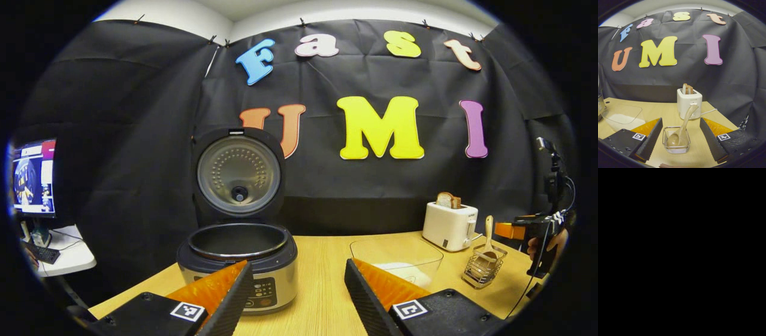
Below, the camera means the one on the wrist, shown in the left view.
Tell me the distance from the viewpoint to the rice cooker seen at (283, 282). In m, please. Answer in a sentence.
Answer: From where the picture was taken, the rice cooker seen at (283, 282) is about 0.230 metres away.
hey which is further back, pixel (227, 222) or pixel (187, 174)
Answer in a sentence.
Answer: Between pixel (227, 222) and pixel (187, 174), the more distant from the lens is pixel (187, 174).
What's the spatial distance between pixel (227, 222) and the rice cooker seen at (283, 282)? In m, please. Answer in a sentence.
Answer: A straight line from pixel (227, 222) to the rice cooker seen at (283, 282) would be 0.229 metres long.
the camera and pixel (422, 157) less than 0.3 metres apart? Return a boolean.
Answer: false
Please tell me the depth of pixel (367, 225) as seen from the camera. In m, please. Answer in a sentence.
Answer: Relative to the camera, pixel (367, 225) sits at a depth of 0.682 metres.
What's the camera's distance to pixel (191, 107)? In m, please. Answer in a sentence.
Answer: Pixel (191, 107) sits 0.832 metres from the camera.
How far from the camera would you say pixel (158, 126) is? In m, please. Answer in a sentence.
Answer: The distance from the camera to pixel (158, 126) is 0.701 metres.
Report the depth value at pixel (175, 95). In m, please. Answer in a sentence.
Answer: From the viewpoint of this photo, pixel (175, 95) is 0.761 metres away.
